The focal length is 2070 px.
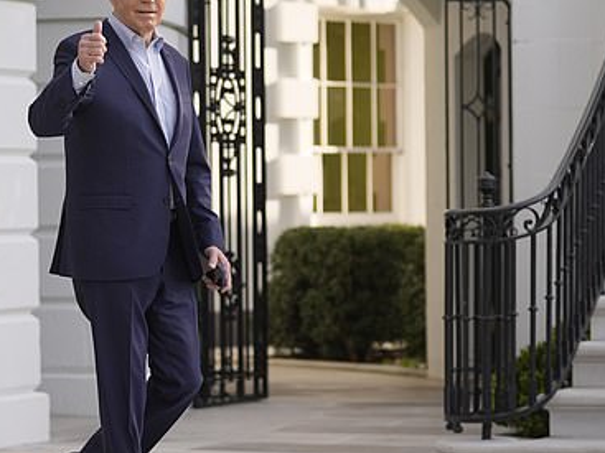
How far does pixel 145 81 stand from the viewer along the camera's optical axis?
628 cm

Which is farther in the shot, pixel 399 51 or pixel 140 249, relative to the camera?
pixel 399 51

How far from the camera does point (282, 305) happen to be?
18696mm

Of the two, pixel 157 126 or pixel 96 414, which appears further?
pixel 96 414

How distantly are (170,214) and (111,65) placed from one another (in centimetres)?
49

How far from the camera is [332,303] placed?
18.3 m

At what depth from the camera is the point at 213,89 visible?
1302 cm

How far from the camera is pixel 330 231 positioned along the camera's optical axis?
732 inches

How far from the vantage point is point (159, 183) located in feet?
20.4

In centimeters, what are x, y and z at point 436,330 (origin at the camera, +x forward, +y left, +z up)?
(1564, -101, -78)

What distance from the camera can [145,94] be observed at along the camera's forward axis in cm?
625

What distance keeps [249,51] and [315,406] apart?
2407 mm

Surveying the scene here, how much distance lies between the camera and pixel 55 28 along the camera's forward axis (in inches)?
474

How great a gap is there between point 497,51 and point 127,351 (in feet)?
27.2

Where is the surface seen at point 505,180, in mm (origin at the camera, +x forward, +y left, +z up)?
(14238, -1388, 316)

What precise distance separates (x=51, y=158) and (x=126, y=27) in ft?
19.1

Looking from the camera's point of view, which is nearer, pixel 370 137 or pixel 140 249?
pixel 140 249

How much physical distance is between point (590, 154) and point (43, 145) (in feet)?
11.2

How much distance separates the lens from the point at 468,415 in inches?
384

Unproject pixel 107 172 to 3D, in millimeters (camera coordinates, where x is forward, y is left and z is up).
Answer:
(6177, 581, 163)

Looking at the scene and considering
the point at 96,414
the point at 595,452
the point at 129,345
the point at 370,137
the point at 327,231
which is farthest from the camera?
the point at 370,137

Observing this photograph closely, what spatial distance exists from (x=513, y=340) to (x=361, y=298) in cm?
864

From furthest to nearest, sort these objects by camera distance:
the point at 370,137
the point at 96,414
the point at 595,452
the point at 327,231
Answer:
the point at 370,137
the point at 327,231
the point at 96,414
the point at 595,452
